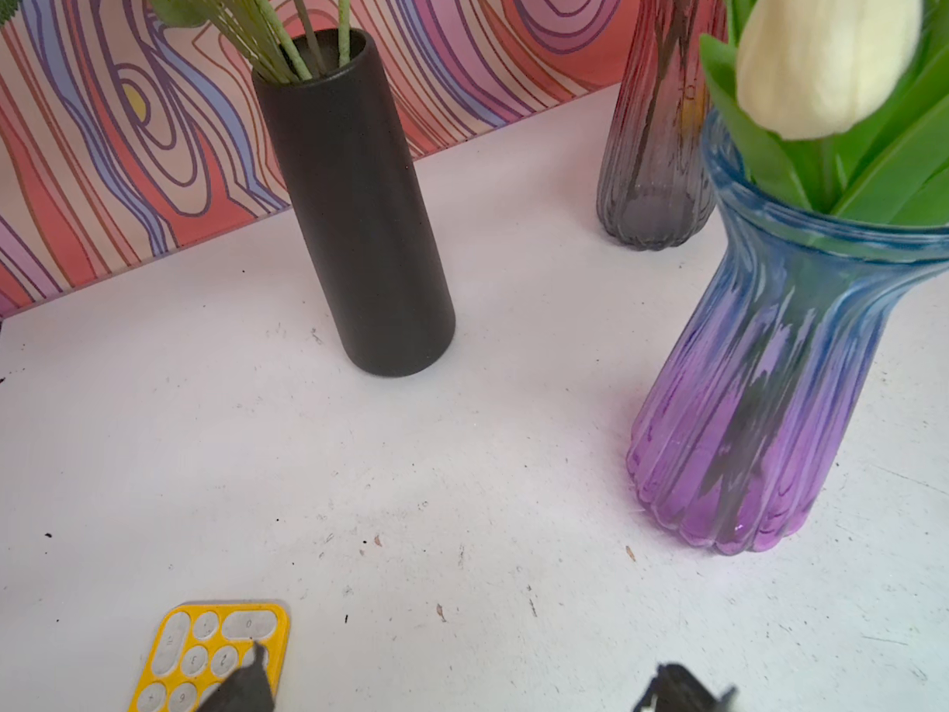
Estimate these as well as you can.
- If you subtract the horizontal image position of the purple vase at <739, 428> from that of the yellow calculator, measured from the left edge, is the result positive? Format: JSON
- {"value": "no"}
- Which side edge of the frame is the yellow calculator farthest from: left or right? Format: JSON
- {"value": "right"}
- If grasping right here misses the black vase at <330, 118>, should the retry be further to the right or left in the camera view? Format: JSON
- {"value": "left"}
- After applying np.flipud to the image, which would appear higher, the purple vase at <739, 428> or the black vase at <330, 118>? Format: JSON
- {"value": "the purple vase"}
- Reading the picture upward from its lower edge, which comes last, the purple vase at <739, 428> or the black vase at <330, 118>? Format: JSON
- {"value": "the black vase"}
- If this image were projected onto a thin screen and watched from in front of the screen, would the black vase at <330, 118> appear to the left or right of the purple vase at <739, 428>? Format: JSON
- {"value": "left"}
